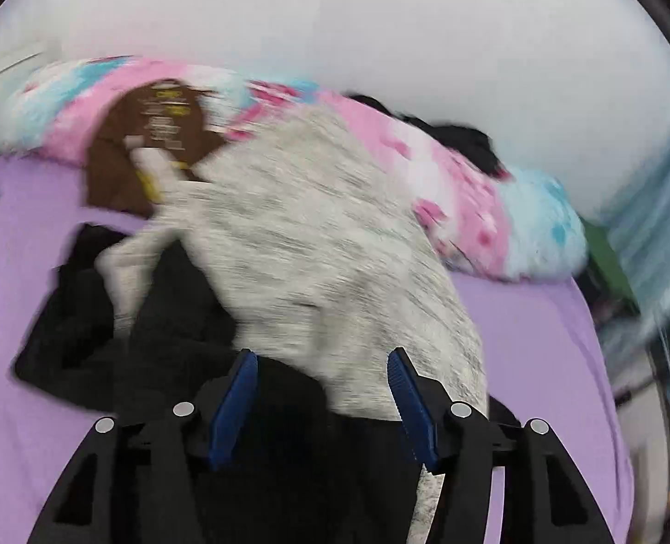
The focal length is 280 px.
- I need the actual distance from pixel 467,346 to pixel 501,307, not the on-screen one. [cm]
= 36
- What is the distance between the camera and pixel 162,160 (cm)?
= 41
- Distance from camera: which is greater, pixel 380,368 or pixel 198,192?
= pixel 198,192
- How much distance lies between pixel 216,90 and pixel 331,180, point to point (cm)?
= 41
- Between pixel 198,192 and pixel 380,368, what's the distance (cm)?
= 37
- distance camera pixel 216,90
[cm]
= 54
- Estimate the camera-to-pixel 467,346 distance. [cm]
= 31
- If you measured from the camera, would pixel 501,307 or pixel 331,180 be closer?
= pixel 331,180
